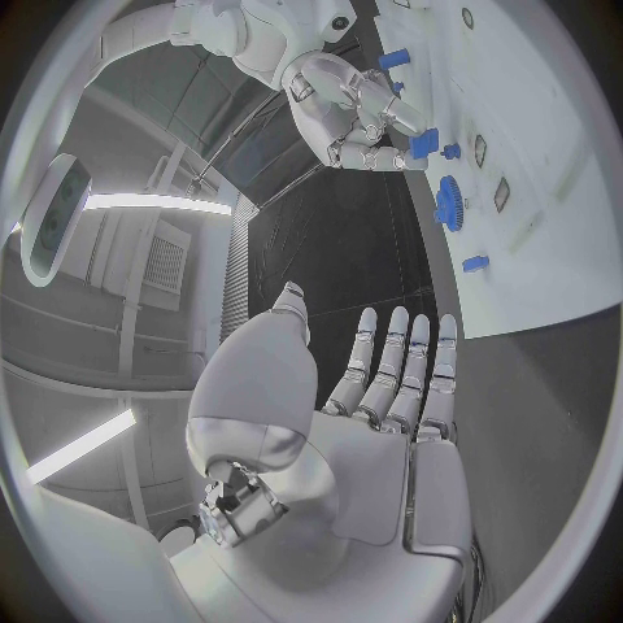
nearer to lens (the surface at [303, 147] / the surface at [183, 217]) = the surface at [303, 147]
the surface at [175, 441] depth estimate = 1.84 m
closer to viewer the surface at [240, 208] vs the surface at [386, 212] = the surface at [386, 212]
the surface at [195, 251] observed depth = 2.05 m
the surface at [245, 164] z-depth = 1.09 m
